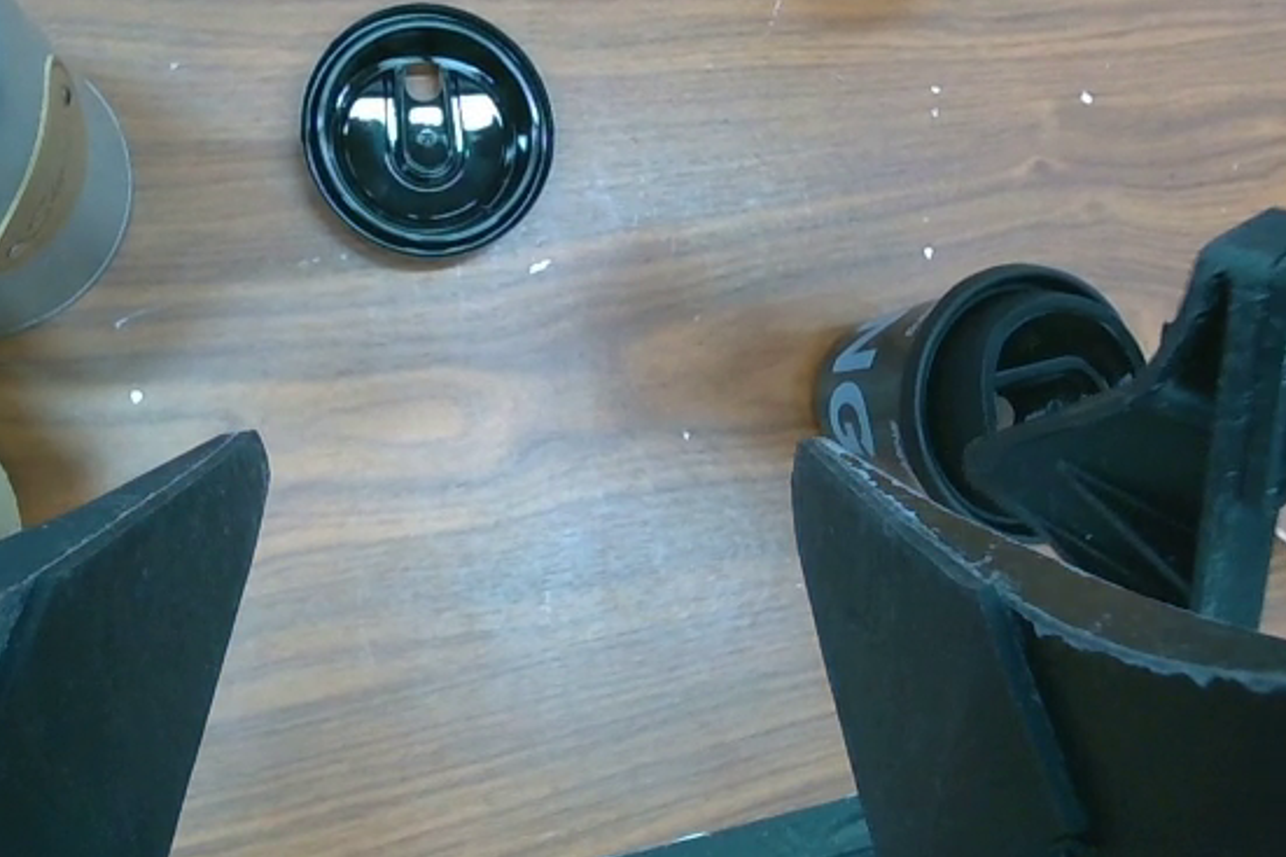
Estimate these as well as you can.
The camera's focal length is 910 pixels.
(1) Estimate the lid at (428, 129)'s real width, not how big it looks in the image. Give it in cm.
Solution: approx. 8.8 cm
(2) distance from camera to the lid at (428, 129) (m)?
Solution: approx. 0.337 m
